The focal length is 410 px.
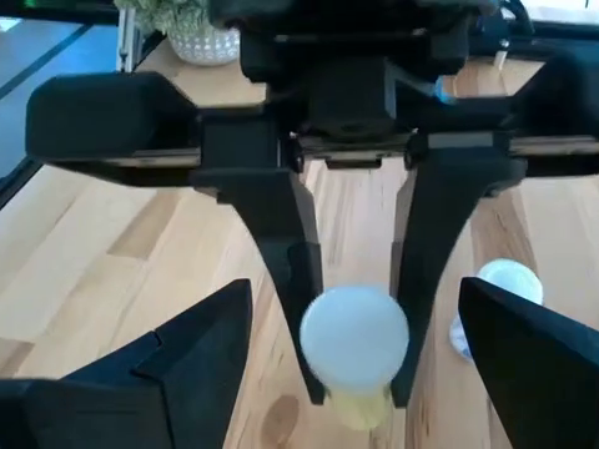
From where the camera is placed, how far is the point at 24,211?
324 millimetres

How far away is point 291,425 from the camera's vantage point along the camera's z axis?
0.695 feet

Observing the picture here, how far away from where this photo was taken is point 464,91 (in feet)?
1.391

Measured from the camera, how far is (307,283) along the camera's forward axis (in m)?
0.122

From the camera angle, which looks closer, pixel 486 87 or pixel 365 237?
pixel 365 237

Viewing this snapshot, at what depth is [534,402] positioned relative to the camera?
7.2cm

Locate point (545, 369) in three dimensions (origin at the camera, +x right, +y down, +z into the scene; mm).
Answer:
(44, 26, 69)

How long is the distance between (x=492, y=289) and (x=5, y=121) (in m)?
0.469

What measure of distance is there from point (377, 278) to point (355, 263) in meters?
0.019

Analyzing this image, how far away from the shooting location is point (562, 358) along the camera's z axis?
0.064 m

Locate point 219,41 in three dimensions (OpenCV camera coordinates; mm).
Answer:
(-85, -195, 435)

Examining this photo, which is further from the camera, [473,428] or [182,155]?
[473,428]

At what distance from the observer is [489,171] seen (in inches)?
4.20

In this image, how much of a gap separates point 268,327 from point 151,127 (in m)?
0.177

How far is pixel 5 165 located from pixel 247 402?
30.4 cm

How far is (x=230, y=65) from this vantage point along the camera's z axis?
0.470 meters

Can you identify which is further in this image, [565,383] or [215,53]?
[215,53]

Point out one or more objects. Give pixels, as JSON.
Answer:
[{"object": "bottle", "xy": [353, 343]}]
